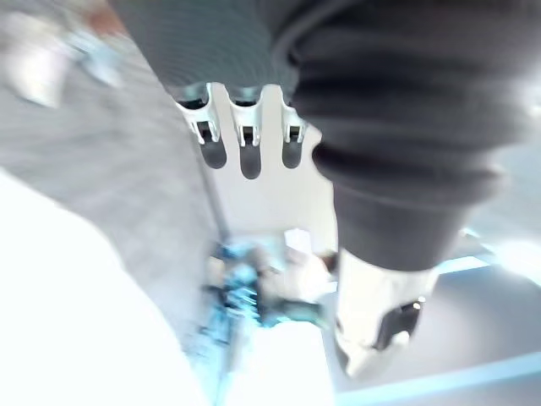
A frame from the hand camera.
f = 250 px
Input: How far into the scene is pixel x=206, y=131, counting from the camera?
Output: 149 mm
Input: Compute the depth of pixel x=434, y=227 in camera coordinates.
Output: 74 mm
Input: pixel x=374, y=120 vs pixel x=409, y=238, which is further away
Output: pixel x=409, y=238
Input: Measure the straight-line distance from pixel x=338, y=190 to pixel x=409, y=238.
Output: 27 mm
